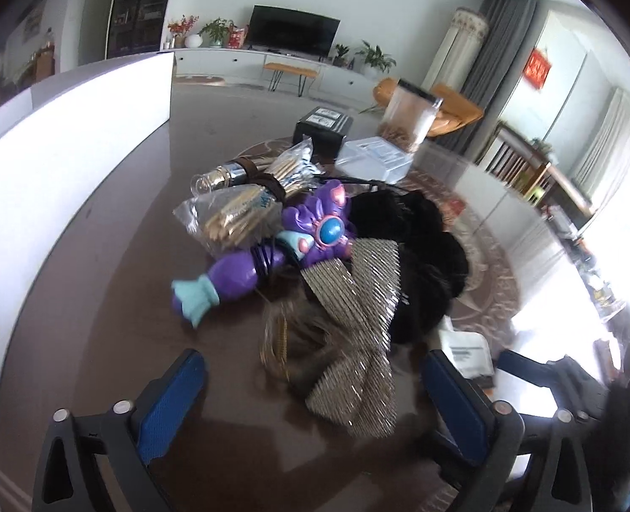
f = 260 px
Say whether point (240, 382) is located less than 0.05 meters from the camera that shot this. nope
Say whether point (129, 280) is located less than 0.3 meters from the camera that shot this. yep
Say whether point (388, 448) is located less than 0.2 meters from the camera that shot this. yep
